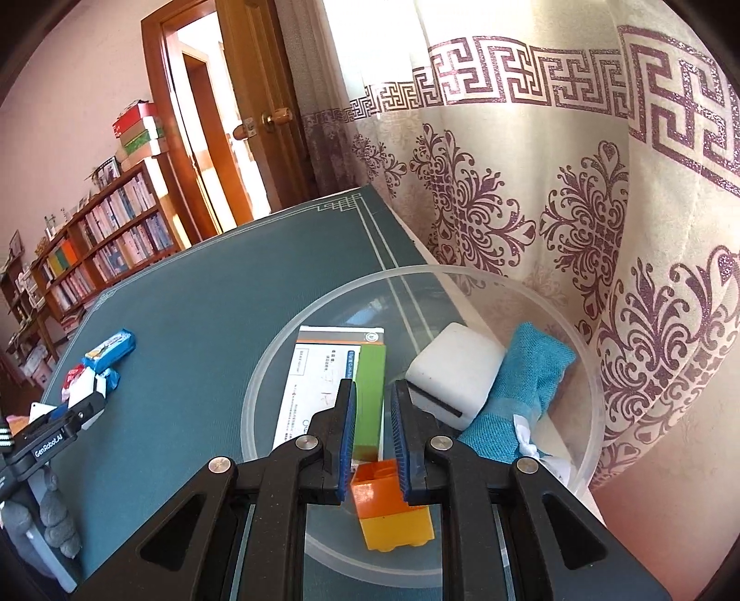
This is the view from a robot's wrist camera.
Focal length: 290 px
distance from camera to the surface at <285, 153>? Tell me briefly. 76.4 cm.
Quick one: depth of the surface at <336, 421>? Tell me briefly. It's roughly 8.9 cm from the lens.
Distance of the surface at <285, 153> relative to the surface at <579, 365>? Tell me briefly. They're about 91.2 cm apart.
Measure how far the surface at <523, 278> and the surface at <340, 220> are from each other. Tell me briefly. They're about 31.0 cm apart.
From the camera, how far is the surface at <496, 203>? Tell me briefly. It's 17.7 cm away.
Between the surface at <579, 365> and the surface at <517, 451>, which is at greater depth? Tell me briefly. the surface at <579, 365>
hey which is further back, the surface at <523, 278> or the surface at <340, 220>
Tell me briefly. The surface at <340, 220> is further away.
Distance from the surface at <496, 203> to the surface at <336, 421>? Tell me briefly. That's roughly 17.5 cm.
